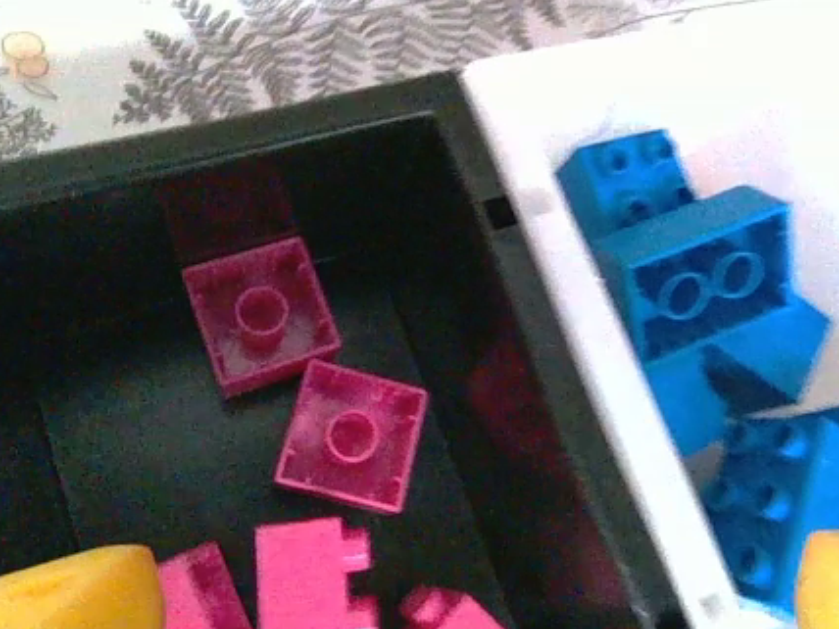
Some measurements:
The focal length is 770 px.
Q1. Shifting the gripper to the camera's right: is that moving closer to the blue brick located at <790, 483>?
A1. yes

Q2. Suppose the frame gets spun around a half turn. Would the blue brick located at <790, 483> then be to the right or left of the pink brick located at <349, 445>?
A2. left

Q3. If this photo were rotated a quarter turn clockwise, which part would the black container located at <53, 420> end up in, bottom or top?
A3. top

